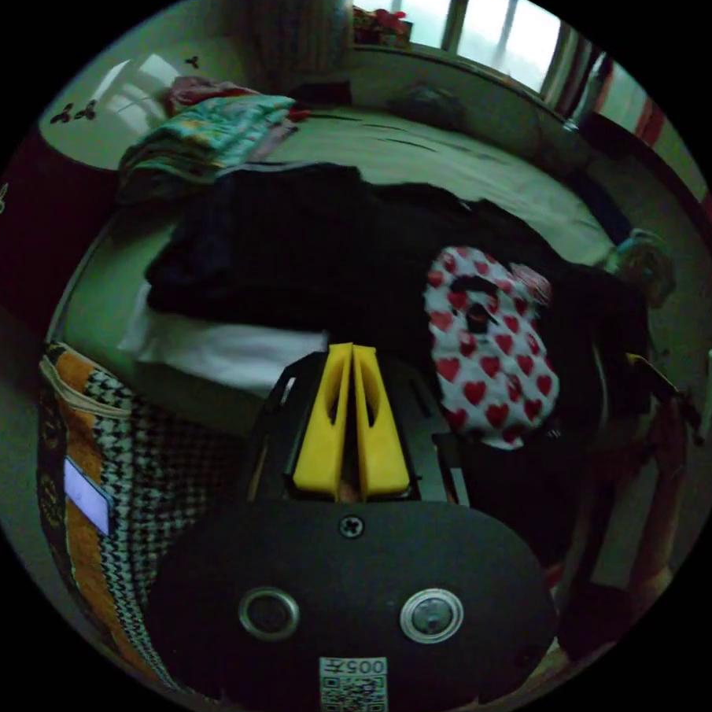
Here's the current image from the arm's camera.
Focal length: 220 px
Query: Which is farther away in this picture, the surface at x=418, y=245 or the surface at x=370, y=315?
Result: The surface at x=418, y=245.
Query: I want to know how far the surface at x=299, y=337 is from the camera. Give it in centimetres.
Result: Around 25.1 centimetres.
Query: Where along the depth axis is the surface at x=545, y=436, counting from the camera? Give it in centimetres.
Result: Around 24.2 centimetres.
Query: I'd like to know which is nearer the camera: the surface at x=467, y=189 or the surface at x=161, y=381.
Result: The surface at x=161, y=381.
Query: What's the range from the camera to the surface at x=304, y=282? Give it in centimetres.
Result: Around 24.8 centimetres.
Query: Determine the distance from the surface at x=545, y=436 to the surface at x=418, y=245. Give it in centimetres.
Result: Around 35.0 centimetres.
